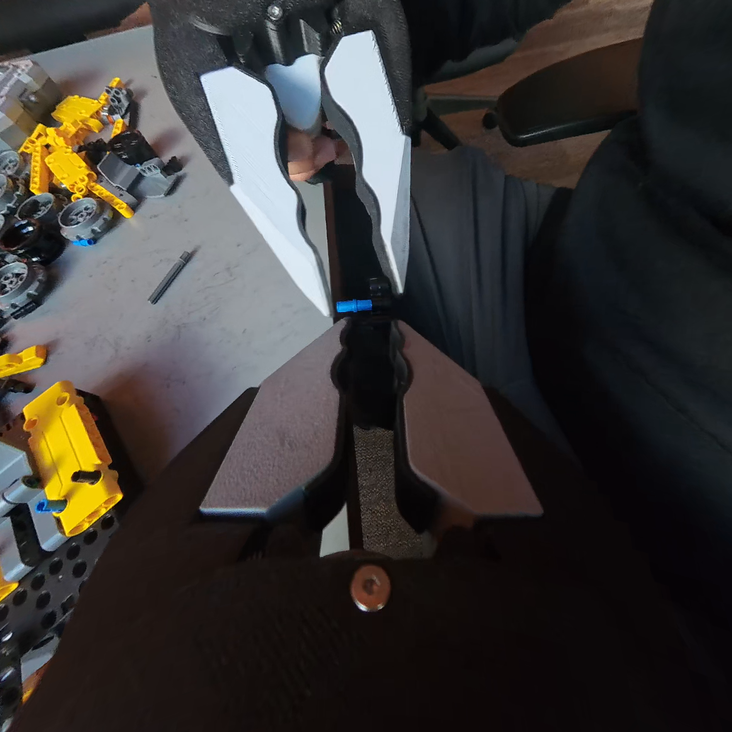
> Please determine whether the small black gear at pixel <379, 295> is closer to the camera than the chair armrest at pixel <558, 108>. Write 1 for yes and 0 for no.
1
> Does the small blue pin at pixel <353, 305> or the loose dark axle at pixel <170, 278> sit farther from the camera?
the loose dark axle
> If I'm looking through this camera, how far away is the surface at <128, 27>?
about 43.5 cm
> Tell me the distance between the chair armrest at pixel <558, 108> and the small black gear at pixel <379, 295>.
about 29.8 cm
